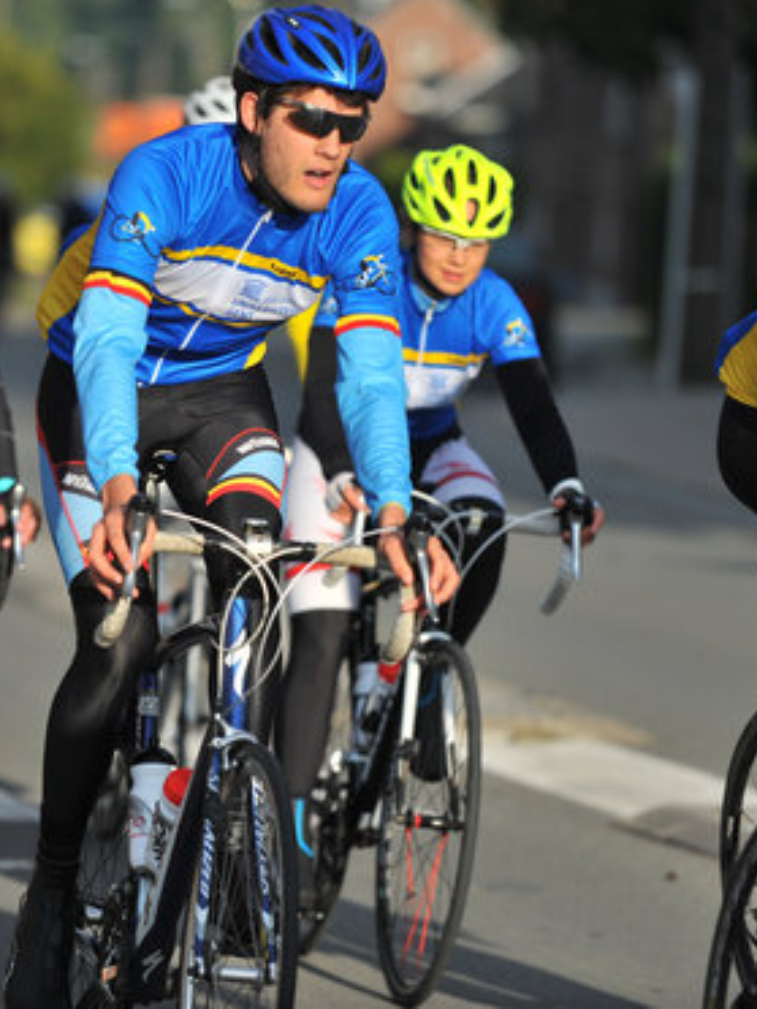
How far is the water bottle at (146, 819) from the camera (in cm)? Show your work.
Opposite edges: (155, 752), (133, 869)
Physical size ≈ 23.2 cm
Size in pixels = √((155 - 133)² + (869 - 752)²) = 119 px
Focal length ≈ 5370 px
Depth = focal length × physical size / size in pixels = 5370 × 23.2 / 119 = 1046.9 cm
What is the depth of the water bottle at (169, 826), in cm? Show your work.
Opposite edges: (184, 766), (154, 873)
Physical size ≈ 21.1 cm
Size in pixels = √((184 - 154)² + (873 - 766)²) = 111 px
Depth = focal length × physical size / size in pixels = 5370 × 21.1 / 111 = 1020.8 cm
